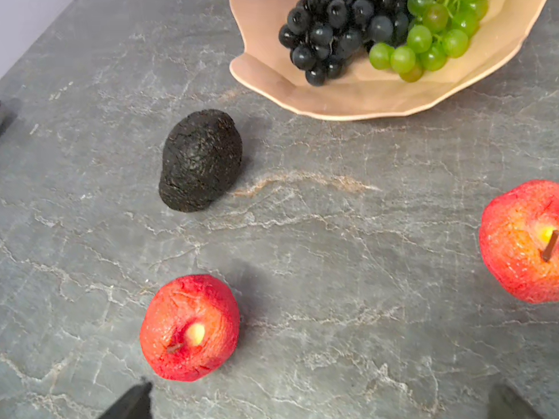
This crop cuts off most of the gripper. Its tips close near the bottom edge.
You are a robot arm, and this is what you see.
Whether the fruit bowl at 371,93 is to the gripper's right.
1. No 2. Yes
2
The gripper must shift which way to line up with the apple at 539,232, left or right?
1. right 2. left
1
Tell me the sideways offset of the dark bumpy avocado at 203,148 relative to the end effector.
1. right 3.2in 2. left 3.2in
2
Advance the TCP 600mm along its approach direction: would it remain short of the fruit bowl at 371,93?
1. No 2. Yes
1
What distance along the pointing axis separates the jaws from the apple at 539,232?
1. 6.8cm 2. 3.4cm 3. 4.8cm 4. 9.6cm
4
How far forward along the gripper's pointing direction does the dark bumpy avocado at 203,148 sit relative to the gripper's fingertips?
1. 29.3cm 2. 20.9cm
2
